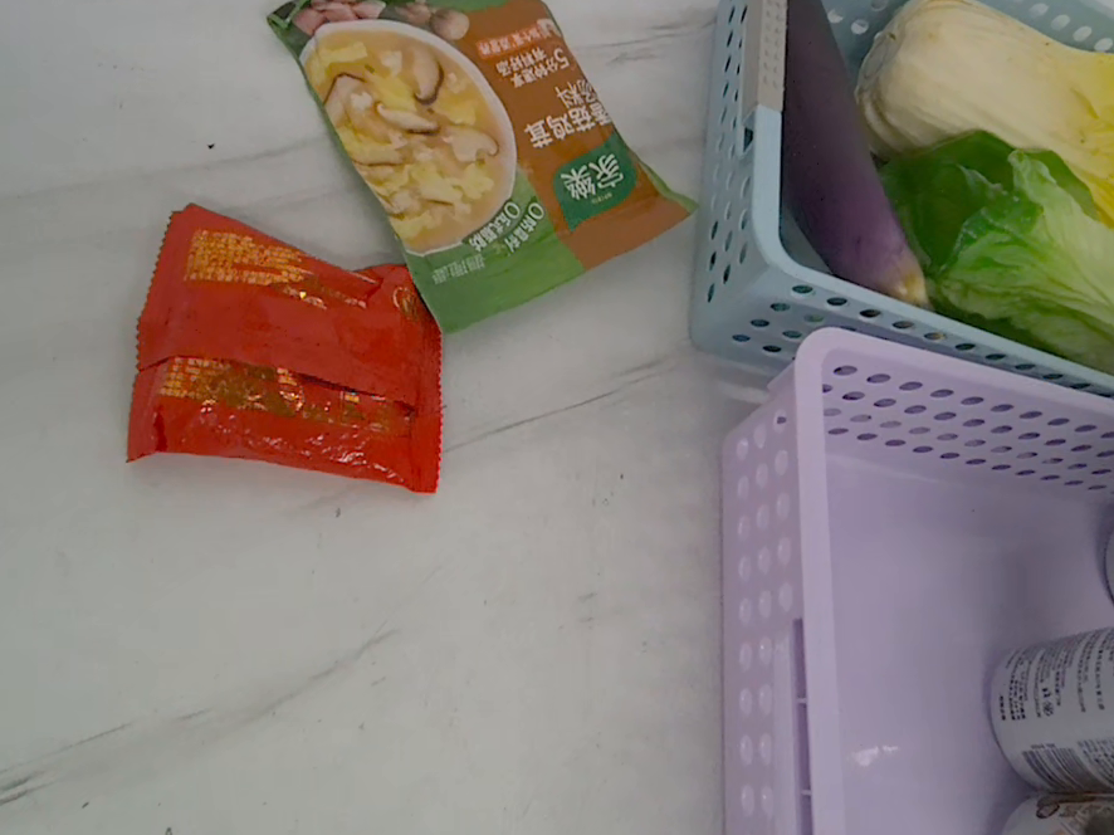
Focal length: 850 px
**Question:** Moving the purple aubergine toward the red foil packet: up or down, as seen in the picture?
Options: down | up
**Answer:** down

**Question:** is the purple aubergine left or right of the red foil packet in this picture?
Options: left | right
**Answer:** right

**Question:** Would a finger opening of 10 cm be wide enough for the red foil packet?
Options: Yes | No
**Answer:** Yes

